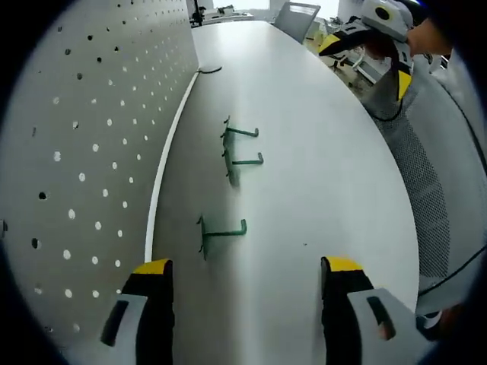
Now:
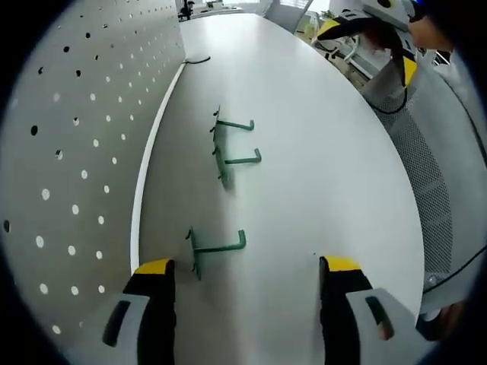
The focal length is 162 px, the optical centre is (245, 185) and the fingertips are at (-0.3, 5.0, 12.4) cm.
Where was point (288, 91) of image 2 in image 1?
[292, 101]
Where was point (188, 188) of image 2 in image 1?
[200, 184]
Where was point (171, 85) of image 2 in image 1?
[186, 94]
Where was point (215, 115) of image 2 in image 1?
[225, 123]
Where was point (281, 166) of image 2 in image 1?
[283, 168]
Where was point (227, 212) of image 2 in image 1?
[233, 206]
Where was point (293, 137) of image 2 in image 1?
[293, 143]
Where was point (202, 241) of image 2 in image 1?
[210, 226]
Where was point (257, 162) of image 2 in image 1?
[260, 164]
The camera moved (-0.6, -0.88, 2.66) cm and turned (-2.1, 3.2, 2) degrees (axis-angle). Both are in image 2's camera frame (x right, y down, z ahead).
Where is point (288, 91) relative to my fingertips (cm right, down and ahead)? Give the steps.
In image 1: (292, 101)
Lens distortion: too large to triangulate
Depth by eye ~ 20.5 cm
Right of the camera ~ 6.3 cm
Down from the camera ~ -14.1 cm
From the fingertips = (right, down, depth) - fingertips = (6.3, -14.1, 20.5) - (-0.3, 5.0, 12.4) = (6.6, -19.1, 8.1) cm
Would closing now pinch that exact spot? no
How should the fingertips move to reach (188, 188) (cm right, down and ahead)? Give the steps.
In image 1: (200, 184)
Lens distortion: small
Without the rotation = (200, 184) rotated by (2.1, -3.2, -2) degrees = (190, 180)
Parallax in y = 180 - 188 = -8 px, too small to triangulate
Depth by eye ~ 14.3 cm
Right of the camera ~ -5.3 cm
Down from the camera ~ 0.3 cm
From the fingertips = (right, down, depth) - fingertips = (-5.3, 0.3, 14.3) - (-0.3, 5.0, 12.4) = (-5.0, -4.7, 1.9) cm
Would closing now pinch that exact spot? no
